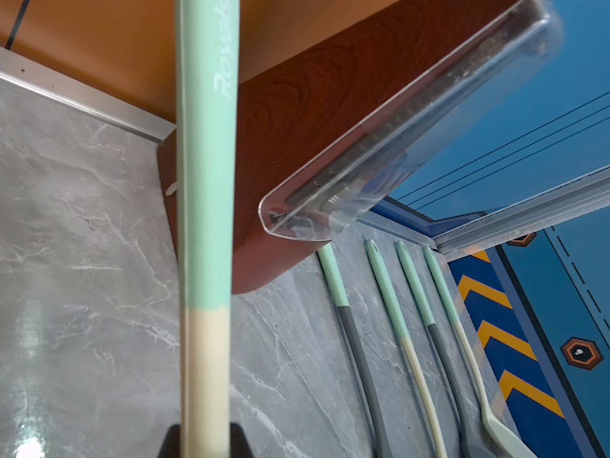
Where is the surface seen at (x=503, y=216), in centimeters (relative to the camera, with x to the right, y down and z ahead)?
(33.3, -2.1, 77.5)

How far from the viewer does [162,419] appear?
17.5 cm

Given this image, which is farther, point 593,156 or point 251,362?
point 593,156

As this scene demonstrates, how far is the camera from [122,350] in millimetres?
170

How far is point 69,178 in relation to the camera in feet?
0.59

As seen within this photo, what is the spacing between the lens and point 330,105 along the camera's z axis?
18.8cm

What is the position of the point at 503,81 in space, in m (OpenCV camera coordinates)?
(0.081, -0.059, 0.189)

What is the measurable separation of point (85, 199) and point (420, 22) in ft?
0.59

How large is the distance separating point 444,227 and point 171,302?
2.186ft

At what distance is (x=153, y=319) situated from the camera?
0.19m

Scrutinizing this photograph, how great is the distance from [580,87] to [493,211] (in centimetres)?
31.1

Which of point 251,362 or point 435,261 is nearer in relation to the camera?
point 251,362

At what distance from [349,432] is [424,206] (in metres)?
0.43

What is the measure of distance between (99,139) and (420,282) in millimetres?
494

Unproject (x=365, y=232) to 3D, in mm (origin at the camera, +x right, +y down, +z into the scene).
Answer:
(69, 5, 507)

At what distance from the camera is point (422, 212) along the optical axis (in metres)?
0.69

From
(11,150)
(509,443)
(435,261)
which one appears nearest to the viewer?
(11,150)

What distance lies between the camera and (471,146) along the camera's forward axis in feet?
1.74

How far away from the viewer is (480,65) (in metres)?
0.18

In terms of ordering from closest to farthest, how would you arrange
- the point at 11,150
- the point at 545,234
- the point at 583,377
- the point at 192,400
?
the point at 192,400 → the point at 11,150 → the point at 583,377 → the point at 545,234

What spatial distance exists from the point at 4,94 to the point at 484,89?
0.23 meters

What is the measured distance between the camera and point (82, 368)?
0.493ft

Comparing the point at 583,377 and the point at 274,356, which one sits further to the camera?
the point at 583,377
